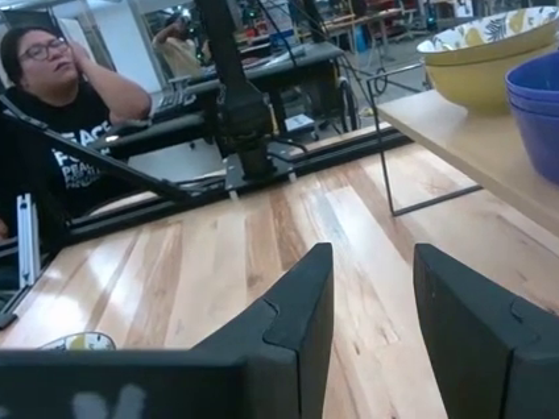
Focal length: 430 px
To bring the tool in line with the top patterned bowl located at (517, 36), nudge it right.
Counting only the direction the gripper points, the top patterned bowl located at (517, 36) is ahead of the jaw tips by 23.9 cm.
